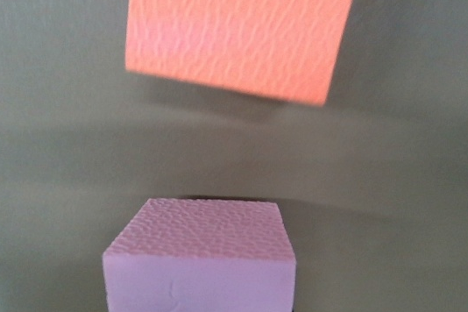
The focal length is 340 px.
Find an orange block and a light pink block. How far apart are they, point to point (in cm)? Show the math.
Orange block: pixel (241, 31), depth ~ 11.0 cm
Light pink block: pixel (198, 269), depth ~ 10.3 cm
Offset in the image plane ~ 7.7 cm
Depth offset = 11.0 - 10.3 = 0.7 cm
Straight-line distance = sqrt(offset in the image plane**2 + depth offset**2) = sqrt(7.7**2 + 0.7**2) = 7.7 cm
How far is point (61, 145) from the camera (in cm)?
17.6
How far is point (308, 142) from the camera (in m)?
0.158
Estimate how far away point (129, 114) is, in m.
0.165
